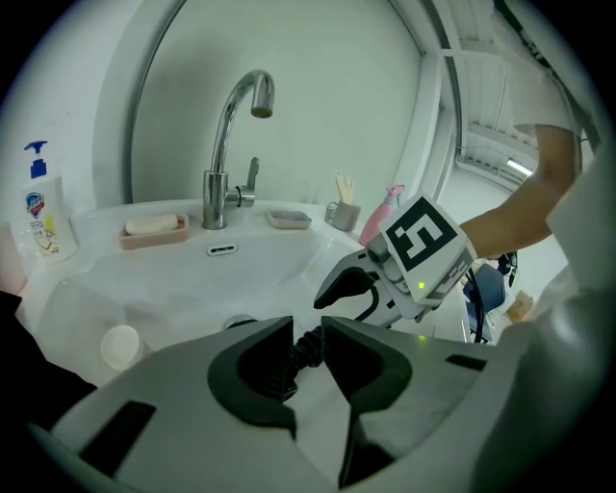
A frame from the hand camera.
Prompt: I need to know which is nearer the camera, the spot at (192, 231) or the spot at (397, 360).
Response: The spot at (397, 360), by the look of it.

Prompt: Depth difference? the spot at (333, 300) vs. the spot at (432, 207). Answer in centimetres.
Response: 11.9 centimetres farther.

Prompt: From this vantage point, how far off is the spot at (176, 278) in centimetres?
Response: The spot at (176, 278) sits about 19.6 centimetres away.

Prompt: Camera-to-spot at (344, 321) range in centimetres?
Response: Approximately 9.4 centimetres.

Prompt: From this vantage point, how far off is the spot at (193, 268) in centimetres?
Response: 21.5 centimetres.

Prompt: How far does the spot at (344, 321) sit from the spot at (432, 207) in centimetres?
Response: Somewhere around 11.7 centimetres.

